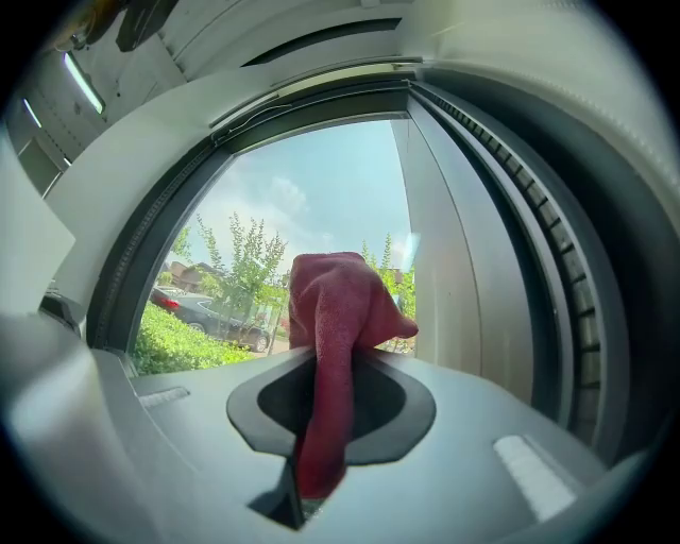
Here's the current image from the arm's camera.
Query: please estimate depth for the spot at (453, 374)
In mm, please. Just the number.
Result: 55
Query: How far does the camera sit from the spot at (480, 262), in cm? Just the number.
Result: 10.5
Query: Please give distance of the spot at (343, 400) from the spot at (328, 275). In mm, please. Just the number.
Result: 77
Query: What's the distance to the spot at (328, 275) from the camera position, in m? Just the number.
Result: 0.106
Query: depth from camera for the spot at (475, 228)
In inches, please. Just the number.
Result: 4.3
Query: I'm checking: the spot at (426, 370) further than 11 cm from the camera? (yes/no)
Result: no
